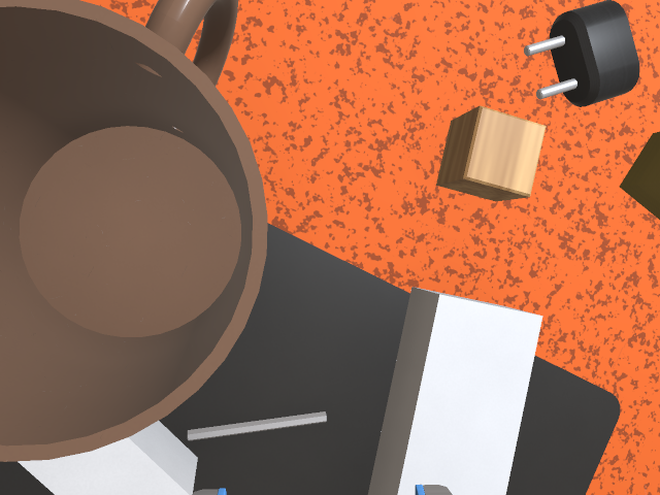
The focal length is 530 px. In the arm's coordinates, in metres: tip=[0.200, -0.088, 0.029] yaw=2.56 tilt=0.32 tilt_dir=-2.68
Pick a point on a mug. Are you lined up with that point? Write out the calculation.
Mug: at (118, 220)
Spot straight below the gripper: (280, 378)
Gap right in the image ≈ -0.061 m
Gap up in the image ≈ 0.066 m
Image right, in the arm's axes = (cos(yaw), sin(yaw)) = (cos(2.56), sin(2.56)) = (-0.836, 0.549)
Image up, in the arm's axes = (-sin(yaw), cos(yaw)) = (-0.549, -0.836)
Move = gap right × image right + gap up × image up = -0.061 × (-0.836, 0.549) + 0.066 × (-0.549, -0.836) = (0.015, -0.089) m
New position = tip + move = (0.200, -0.088) + (0.015, -0.089) = (0.215, -0.177) m
Length of the move = √(0.015² + (-0.089)²) = 0.090 m
Lined up (within 0.02 m)? 0.090 ≥ 0.02, so no
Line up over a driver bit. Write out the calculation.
Driver bit: at (256, 426)
Spot straight below the gripper: (280, 378)
Gap right in the image ≈ -0.011 m
Gap up in the image ≈ -0.018 m
Image right, in the arm's axes = (cos(yaw), sin(yaw)) = (cos(2.56), sin(2.56)) = (-0.836, 0.549)
Image up, in the arm's axes = (-sin(yaw), cos(yaw)) = (-0.549, -0.836)
Move = gap right × image right + gap up × image up = -0.011 × (-0.836, 0.549) + (-0.018) × (-0.549, -0.836) = (0.019, 0.009) m
New position = tip + move = (0.200, -0.088) + (0.019, 0.009) = (0.219, -0.079) m
Length of the move = √(0.019² + 0.009²) = 0.021 m
Lined up already (within 0.02 m)? 0.021 ≥ 0.02, so no
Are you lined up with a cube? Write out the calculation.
Cube: at (491, 155)
Spot straight below the gripper: (280, 378)
Gap right in the image ≈ 0.080 m
Gap up in the image ≈ 0.089 m
Image right, in the arm's axes = (cos(yaw), sin(yaw)) = (cos(2.56), sin(2.56)) = (-0.836, 0.549)
Image up, in the arm's axes = (-sin(yaw), cos(yaw)) = (-0.549, -0.836)
Move = gap right × image right + gap up × image up = 0.080 × (-0.836, 0.549) + 0.089 × (-0.549, -0.836) = (-0.116, -0.030) m
New position = tip + move = (0.200, -0.088) + (-0.116, -0.030) = (0.084, -0.118) m
Length of the move = √((-0.116)² + (-0.030)²) = 0.120 m
Lined up (within 0.02 m)? 0.120 ≥ 0.02, so no
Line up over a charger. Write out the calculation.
Charger: at (591, 54)
Spot straight below the gripper: (280, 378)
Gap right in the image ≈ 0.128 m
Gap up in the image ≈ 0.132 m
Image right, in the arm's axes = (cos(yaw), sin(yaw)) = (cos(2.56), sin(2.56)) = (-0.836, 0.549)
Image up, in the arm's axes = (-sin(yaw), cos(yaw)) = (-0.549, -0.836)
Move = gap right × image right + gap up × image up = 0.128 × (-0.836, 0.549) + 0.132 × (-0.549, -0.836) = (-0.179, -0.040) m
New position = tip + move = (0.200, -0.088) + (-0.179, -0.040) = (0.021, -0.128) m
Length of the move = √((-0.179)² + (-0.040)²) = 0.183 m
Lined up already (within 0.02 m)? 0.183 ≥ 0.02, so no
